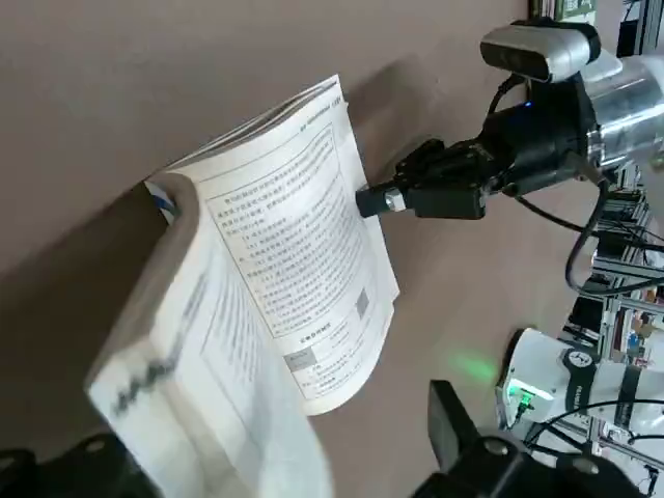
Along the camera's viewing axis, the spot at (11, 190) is eighteen centimetres out.
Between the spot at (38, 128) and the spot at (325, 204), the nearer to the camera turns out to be the spot at (38, 128).
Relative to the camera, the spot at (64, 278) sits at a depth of twenty-one centimetres.
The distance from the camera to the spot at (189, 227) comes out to seventeen centimetres.
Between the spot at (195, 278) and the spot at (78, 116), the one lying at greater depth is the spot at (78, 116).
